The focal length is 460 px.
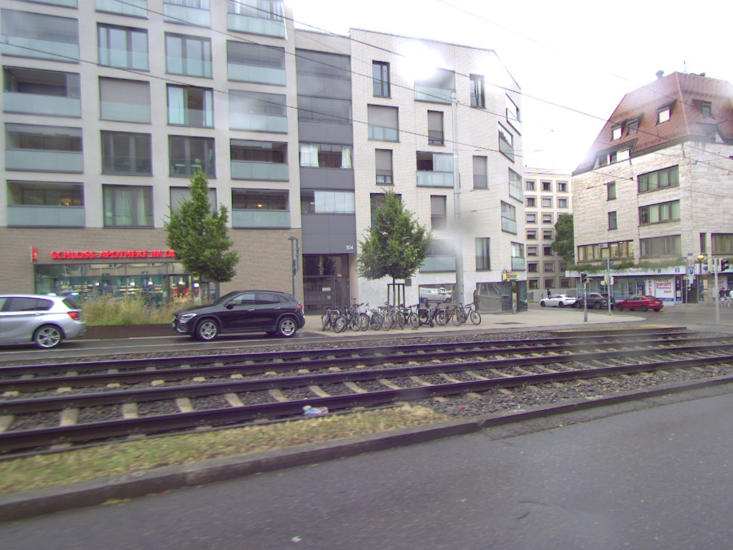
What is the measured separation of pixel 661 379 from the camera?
22.8 feet

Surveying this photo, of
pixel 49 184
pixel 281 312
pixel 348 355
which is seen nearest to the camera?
pixel 348 355

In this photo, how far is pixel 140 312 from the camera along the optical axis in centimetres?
1663

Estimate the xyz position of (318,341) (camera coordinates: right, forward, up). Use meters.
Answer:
(-1.29, 12.17, -1.70)

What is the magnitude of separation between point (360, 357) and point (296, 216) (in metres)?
20.2

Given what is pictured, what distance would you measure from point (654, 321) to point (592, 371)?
1404cm

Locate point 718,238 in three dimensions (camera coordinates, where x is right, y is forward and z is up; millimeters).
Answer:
(33702, 43568, 3351)

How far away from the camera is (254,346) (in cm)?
1116

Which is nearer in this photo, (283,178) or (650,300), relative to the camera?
(283,178)

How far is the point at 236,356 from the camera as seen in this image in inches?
392

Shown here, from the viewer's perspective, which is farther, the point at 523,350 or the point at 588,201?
the point at 588,201

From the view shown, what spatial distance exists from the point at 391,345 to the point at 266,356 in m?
3.32

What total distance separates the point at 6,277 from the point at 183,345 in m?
17.9

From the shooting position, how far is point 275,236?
28.4m

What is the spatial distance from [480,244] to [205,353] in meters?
26.9

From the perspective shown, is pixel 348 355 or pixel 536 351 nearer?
pixel 348 355

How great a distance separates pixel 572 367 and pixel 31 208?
88.8ft

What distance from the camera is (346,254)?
105ft

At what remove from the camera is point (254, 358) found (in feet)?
33.3

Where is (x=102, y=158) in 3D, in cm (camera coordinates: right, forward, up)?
(-1464, 2559, 617)

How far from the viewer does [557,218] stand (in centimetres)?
7724

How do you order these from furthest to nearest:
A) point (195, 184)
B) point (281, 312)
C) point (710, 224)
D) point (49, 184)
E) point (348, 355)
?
1. point (710, 224)
2. point (49, 184)
3. point (195, 184)
4. point (281, 312)
5. point (348, 355)

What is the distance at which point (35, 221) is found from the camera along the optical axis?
24.3 metres
